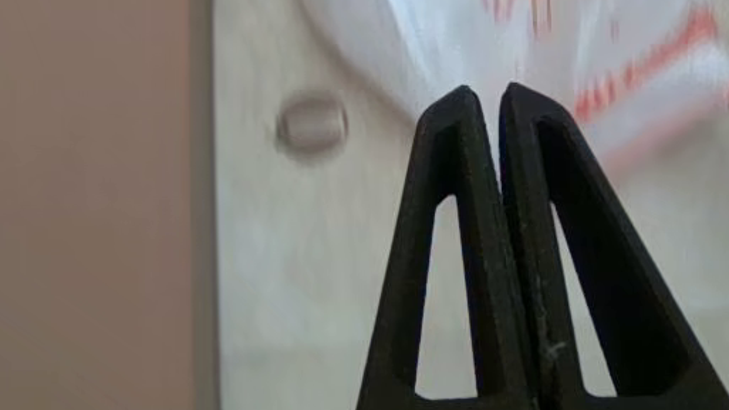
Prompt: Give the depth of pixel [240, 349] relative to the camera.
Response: ~0.704 metres.

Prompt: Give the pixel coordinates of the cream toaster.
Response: Cream toaster not found.

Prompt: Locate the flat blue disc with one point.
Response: Flat blue disc not found.

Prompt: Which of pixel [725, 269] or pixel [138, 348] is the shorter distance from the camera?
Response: Pixel [138, 348].

